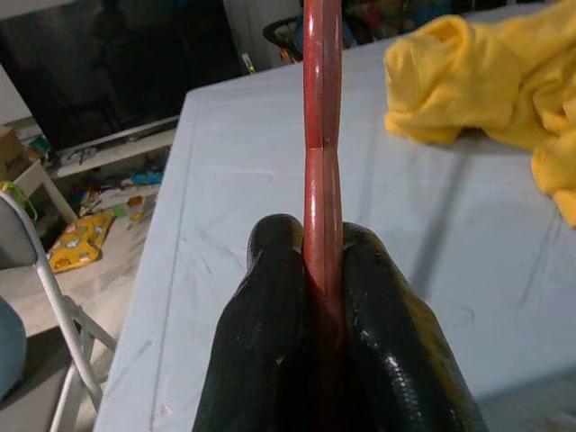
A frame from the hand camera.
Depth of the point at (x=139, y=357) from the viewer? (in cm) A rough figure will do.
21 cm
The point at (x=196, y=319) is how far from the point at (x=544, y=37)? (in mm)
312 mm
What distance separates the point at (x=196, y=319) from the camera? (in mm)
227 mm
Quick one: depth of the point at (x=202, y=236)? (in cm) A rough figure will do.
30 cm
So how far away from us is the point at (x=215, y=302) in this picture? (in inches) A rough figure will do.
9 in
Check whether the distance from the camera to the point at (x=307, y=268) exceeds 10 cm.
no
